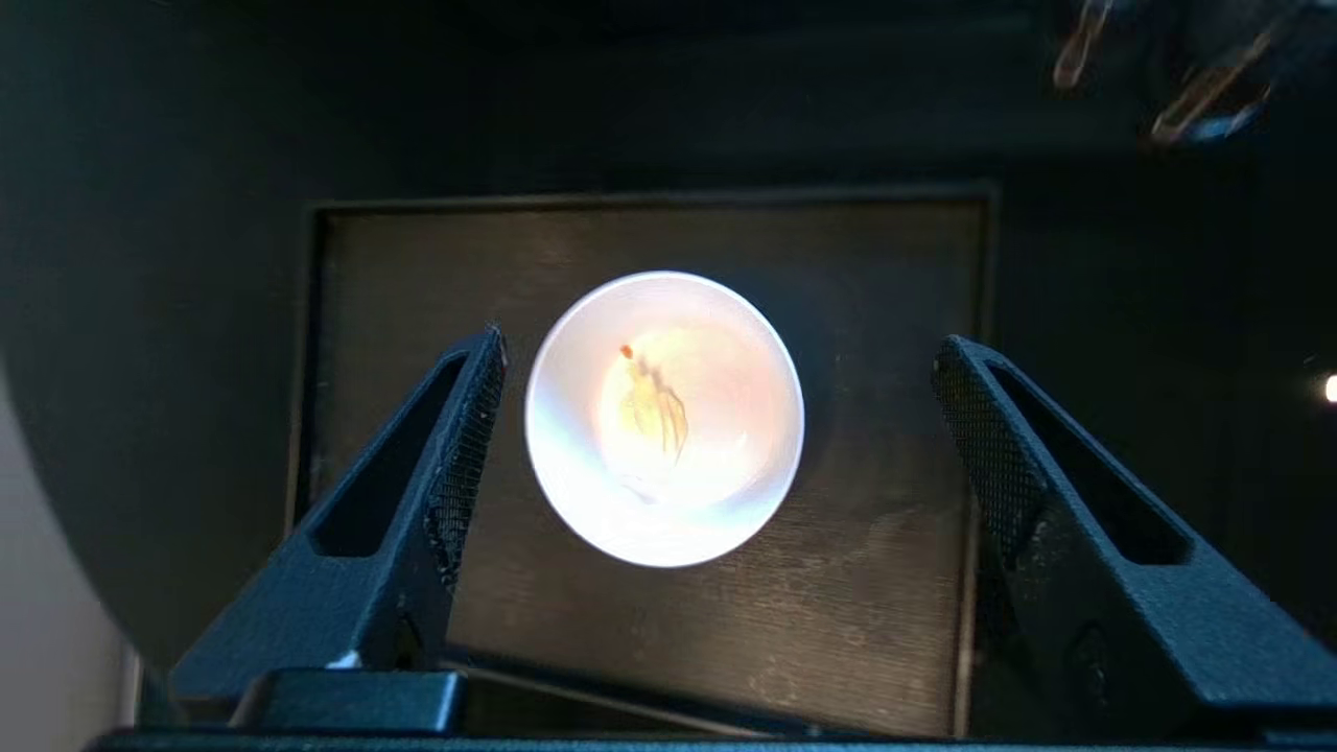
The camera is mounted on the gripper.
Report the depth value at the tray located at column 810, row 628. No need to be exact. Approximately 0.30 m
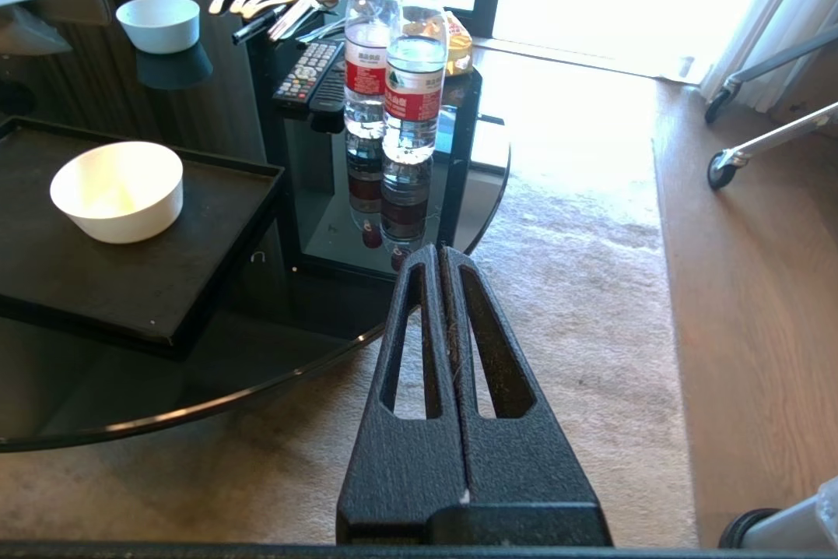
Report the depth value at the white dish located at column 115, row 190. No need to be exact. Approximately 0.52 m
